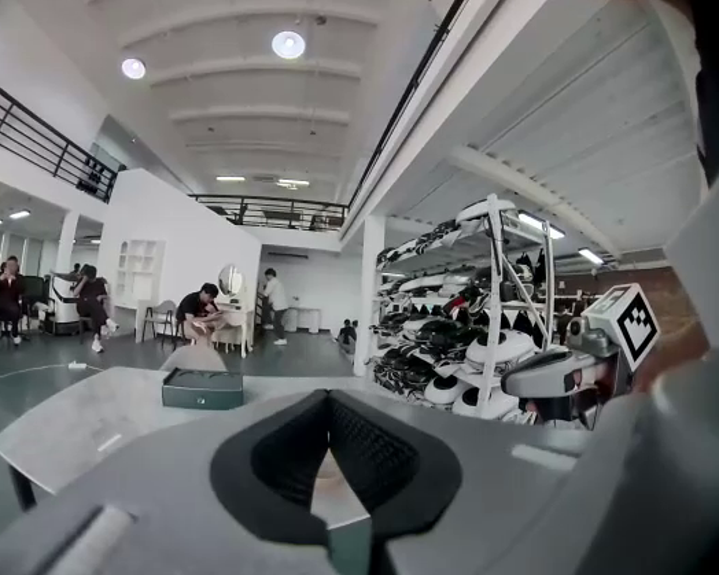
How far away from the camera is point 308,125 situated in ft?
17.185

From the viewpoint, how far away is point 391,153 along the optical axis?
209.8 cm

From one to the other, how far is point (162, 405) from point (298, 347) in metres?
4.177

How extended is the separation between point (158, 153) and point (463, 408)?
27.569 ft

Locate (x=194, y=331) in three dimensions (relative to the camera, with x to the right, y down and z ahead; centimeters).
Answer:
(-202.3, 55.4, 204.1)

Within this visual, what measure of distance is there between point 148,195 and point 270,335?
177.05 inches

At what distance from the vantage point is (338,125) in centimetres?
528.0

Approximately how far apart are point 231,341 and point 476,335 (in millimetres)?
3692

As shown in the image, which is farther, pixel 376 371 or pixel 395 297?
pixel 376 371

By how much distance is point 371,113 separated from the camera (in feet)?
14.350

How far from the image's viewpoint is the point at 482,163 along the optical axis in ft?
5.948

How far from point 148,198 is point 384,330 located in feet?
17.344

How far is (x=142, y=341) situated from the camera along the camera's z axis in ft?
8.034

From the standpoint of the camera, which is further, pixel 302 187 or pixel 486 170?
pixel 302 187

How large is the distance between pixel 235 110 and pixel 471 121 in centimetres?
648.0

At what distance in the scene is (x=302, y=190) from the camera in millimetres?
7863

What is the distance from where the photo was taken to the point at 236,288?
11.318ft

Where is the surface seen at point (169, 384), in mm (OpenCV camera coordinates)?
(-552, 296, 425)

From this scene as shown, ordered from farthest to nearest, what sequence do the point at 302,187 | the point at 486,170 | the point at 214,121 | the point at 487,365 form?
the point at 302,187
the point at 214,121
the point at 486,170
the point at 487,365

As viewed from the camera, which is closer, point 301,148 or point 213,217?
point 213,217

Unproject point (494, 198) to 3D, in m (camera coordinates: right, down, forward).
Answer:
(0.781, -0.500, 1.053)

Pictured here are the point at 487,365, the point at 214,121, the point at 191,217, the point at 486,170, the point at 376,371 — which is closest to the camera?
the point at 487,365

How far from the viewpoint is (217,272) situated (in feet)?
10.894
